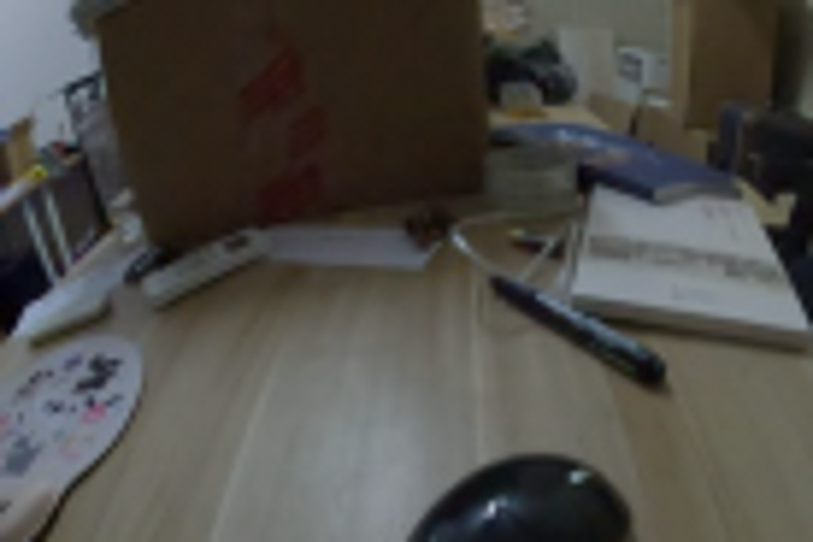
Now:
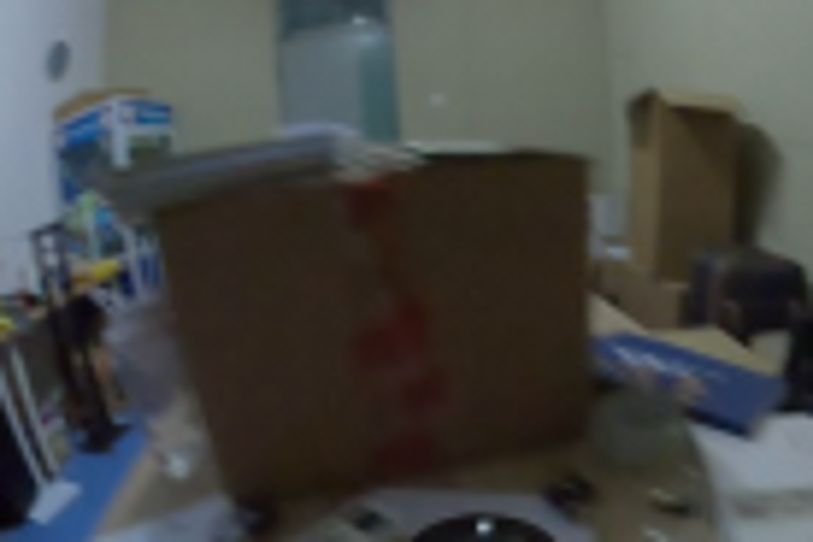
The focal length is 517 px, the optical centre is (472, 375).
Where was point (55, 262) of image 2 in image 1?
[87, 110]
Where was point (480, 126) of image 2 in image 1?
out of view
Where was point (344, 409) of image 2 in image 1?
[238, 151]
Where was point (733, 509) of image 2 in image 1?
[589, 247]
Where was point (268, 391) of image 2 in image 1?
[176, 139]
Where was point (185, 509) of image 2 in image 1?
[120, 260]
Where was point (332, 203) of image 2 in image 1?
out of view
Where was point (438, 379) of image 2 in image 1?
[320, 121]
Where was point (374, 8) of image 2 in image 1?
out of view
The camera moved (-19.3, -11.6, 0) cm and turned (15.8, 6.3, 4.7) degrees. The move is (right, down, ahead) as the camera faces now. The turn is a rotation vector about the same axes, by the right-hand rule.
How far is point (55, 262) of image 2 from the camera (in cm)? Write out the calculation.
Same point in image 1: (87, 110)
Lens distortion: too large to triangulate
Depth ≈ 187.3 cm
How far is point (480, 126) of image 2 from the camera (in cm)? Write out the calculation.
Same point in image 1: out of view, so can't triangulate
Depth ≈ 341.1 cm
